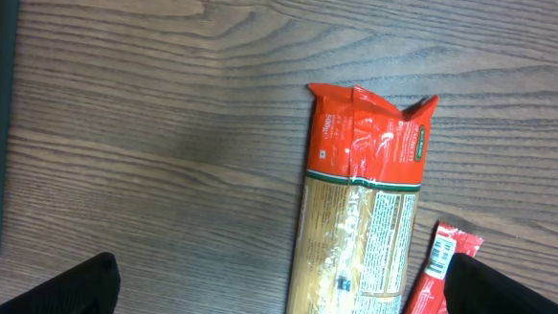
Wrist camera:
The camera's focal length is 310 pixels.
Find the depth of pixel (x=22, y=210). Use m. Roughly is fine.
0.26 m

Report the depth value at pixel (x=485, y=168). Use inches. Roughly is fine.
10 in

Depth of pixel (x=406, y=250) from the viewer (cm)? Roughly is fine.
22 cm

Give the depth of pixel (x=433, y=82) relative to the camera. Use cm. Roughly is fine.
24 cm

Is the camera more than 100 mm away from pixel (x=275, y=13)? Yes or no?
yes

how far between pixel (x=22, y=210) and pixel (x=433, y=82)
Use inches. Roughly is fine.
14 in

